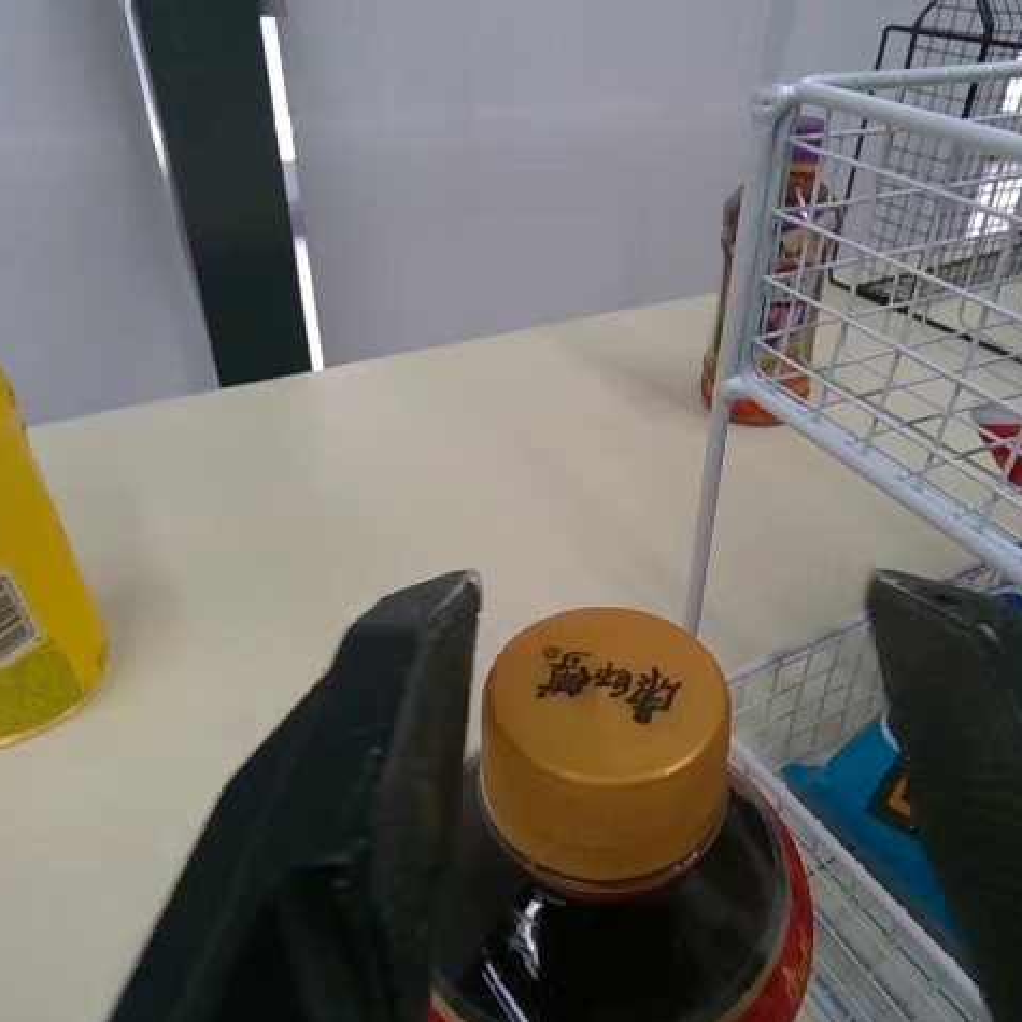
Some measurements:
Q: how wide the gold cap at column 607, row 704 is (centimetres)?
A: Somewhere near 3 centimetres.
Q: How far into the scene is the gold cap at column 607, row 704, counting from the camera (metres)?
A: Approximately 0.09 metres.
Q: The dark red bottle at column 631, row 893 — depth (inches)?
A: Looks like 4 inches.
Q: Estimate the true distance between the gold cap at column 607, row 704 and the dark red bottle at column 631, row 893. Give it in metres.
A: Roughly 0.02 metres in a straight line.
